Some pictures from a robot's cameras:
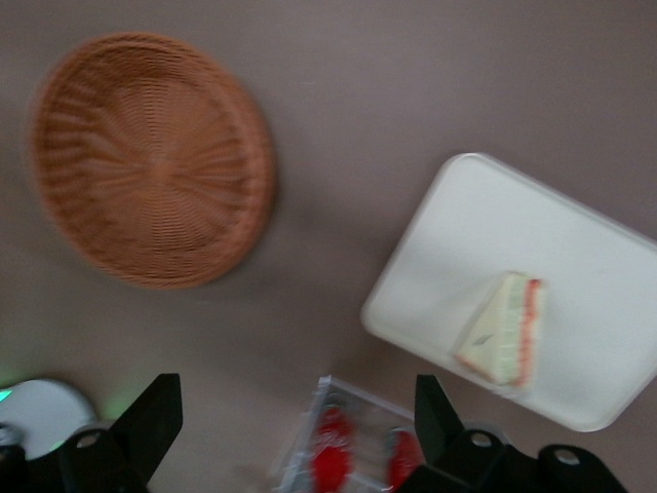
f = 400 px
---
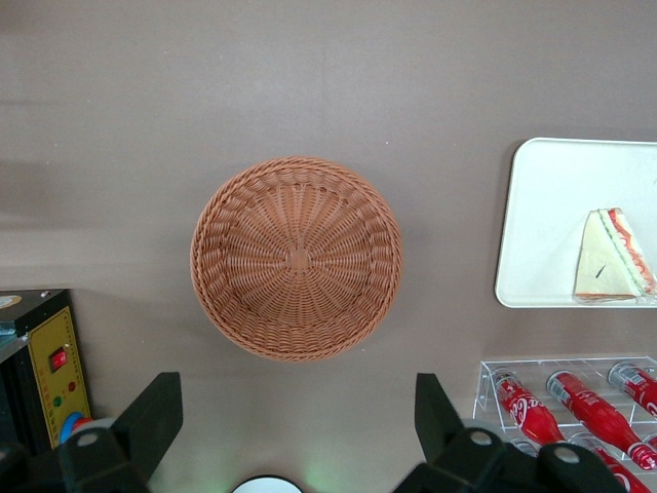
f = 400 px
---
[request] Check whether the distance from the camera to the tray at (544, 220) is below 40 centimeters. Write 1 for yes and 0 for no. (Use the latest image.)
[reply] 0
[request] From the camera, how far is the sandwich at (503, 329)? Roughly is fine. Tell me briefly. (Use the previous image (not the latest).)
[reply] Maybe 47 centimeters.
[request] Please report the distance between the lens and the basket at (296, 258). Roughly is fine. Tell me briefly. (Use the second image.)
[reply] 59 centimeters.
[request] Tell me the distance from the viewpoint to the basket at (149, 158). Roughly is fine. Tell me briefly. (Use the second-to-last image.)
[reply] Close to 50 centimeters.
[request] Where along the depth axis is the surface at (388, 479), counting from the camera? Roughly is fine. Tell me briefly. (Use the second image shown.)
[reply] Close to 72 centimeters.
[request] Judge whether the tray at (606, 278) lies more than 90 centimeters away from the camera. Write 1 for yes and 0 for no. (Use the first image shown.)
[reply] 0
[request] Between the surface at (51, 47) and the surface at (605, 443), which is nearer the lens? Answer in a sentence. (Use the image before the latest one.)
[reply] The closer one is the surface at (51, 47).
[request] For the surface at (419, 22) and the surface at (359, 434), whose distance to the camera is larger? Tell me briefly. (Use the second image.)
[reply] Looks like the surface at (359, 434).
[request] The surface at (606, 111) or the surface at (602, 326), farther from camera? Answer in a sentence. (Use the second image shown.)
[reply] The surface at (602, 326) is the farther one.
